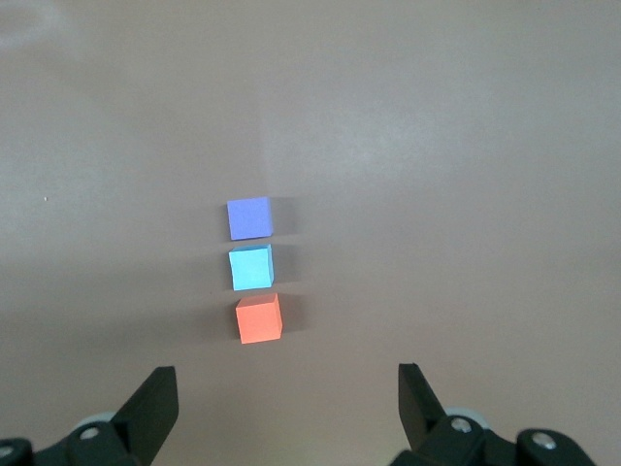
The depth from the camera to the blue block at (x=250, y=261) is 23 in.
